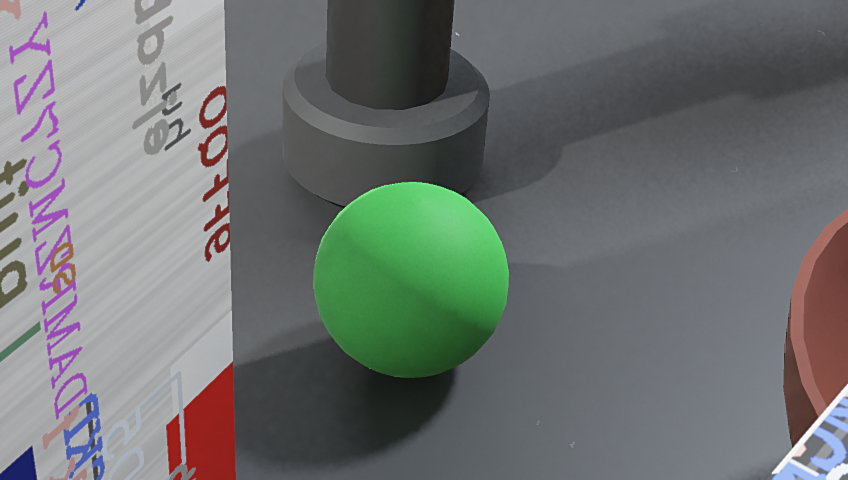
line length the spot at (x=294, y=155) to the ball at (x=411, y=279) = 117mm
estimated depth of the ball at (x=411, y=279) = 392mm
distance from camera to the spot at (x=132, y=45) = 279mm
the spot at (x=464, y=36) farther than the spot at (x=354, y=189) by = 112mm
the spot at (x=132, y=45) to the spot at (x=418, y=256) straight line = 133mm
the spot at (x=839, y=346) observed depth = 387mm
